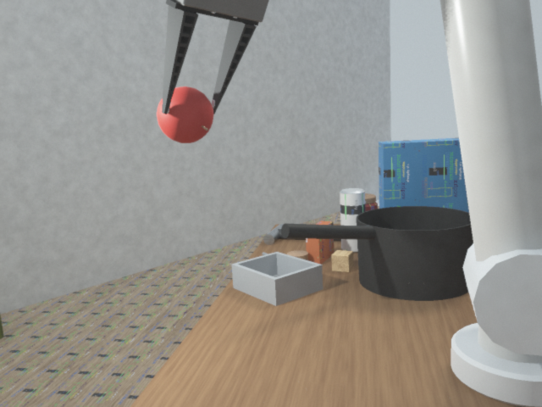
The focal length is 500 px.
<question>I need to know if the cube at (342,261) is closer than 0.38 metres to the camera.</question>
<answer>No</answer>
<question>Which object, the spot at (50,35) or the tray at (279,286), has more distance to the camera?</question>
<answer>The spot at (50,35)</answer>
<question>Find the depth of the spot at (303,131). (Unit: metres)</question>
<answer>4.77 metres</answer>
<question>In this picture, how far from the camera is the spot at (159,33) (metres)?</question>
<answer>3.53 metres</answer>
<question>What's the z-distance of the pot at (404,251) from the camera (metres)?</question>
<answer>0.78 metres</answer>
